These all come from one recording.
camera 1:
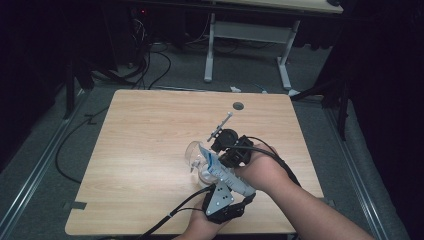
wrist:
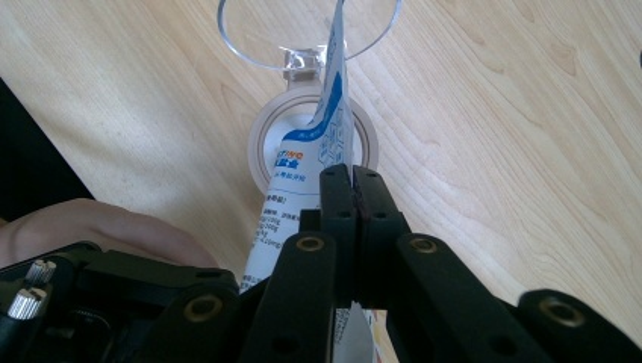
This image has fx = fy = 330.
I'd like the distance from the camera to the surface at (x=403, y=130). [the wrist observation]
29.9 centimetres.
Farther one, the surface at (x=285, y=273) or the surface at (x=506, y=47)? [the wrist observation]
The surface at (x=506, y=47).
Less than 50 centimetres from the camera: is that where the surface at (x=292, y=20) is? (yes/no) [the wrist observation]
Yes.
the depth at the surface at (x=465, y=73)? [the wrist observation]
30.7 centimetres.
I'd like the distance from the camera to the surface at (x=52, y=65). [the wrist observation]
26.7 centimetres.
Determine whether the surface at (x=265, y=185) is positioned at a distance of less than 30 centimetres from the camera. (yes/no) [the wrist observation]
Yes.
